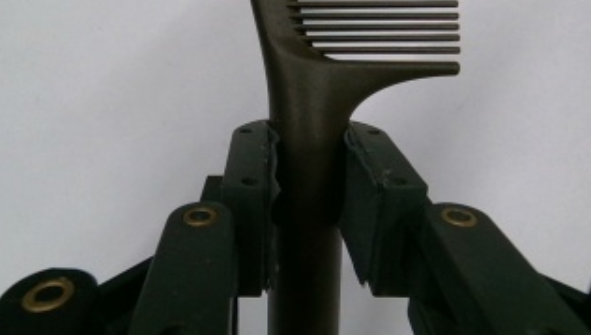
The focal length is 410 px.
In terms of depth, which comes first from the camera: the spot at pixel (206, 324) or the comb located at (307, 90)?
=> spot at pixel (206, 324)
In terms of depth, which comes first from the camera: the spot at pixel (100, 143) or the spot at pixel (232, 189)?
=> spot at pixel (232, 189)
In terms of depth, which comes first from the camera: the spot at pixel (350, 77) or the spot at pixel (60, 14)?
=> spot at pixel (350, 77)
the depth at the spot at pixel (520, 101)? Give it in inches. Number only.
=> 7.4
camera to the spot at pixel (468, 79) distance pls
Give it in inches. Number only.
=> 7.6
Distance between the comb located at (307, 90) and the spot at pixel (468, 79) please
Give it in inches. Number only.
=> 5.0
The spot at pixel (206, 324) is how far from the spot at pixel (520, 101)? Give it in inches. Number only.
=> 7.3
